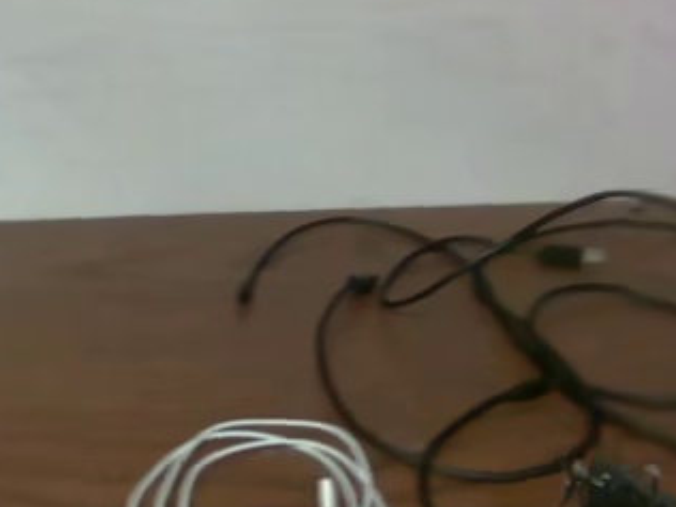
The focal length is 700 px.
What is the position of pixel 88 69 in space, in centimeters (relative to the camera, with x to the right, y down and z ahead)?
(-20.1, -14.9, 54.6)

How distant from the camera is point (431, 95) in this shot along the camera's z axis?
593 millimetres

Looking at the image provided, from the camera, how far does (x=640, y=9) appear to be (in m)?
0.587

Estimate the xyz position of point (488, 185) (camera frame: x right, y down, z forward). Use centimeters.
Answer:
(12.6, -5.7, 63.4)

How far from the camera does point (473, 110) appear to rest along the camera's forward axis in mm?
603

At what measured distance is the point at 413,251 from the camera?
1.825 feet

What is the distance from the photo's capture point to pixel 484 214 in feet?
2.027

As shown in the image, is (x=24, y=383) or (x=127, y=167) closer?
(x=24, y=383)

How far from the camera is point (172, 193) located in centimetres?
60.1

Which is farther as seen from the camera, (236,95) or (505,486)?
(236,95)

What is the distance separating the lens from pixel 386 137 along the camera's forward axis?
23.79 inches

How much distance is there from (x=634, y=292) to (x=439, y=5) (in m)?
0.254

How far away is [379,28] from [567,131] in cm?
18.2

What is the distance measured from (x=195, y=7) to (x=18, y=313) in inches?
10.65

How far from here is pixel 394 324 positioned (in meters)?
0.458

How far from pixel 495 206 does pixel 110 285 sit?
0.338 meters
